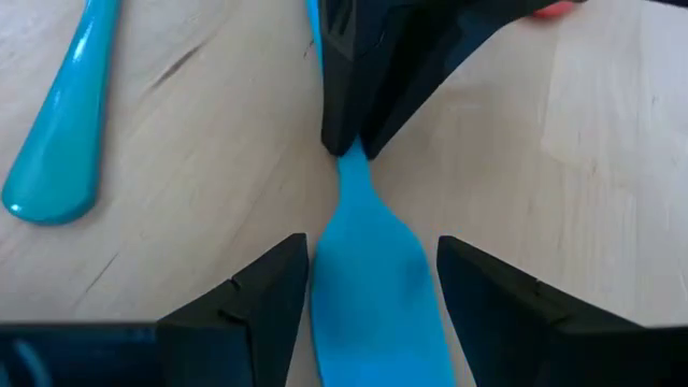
Lining the jaws up with the teal handle at <51, 184> requires a translation of 3.8 inches to the left and 0.9 inches up.
In the camera picture, the vertical way to aim at the blue spatula at <378, 334> is down.
